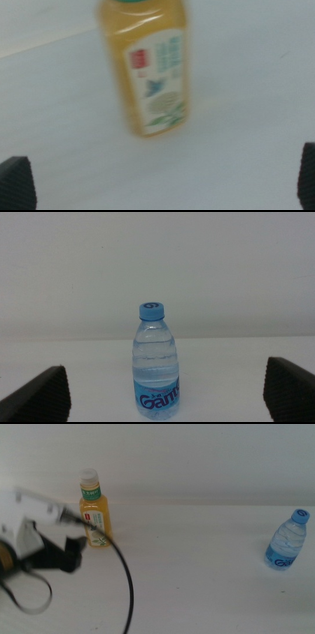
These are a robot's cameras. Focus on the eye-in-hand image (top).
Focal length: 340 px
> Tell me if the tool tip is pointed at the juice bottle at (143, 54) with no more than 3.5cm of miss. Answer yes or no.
yes
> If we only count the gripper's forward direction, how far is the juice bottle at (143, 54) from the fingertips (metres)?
0.130m.
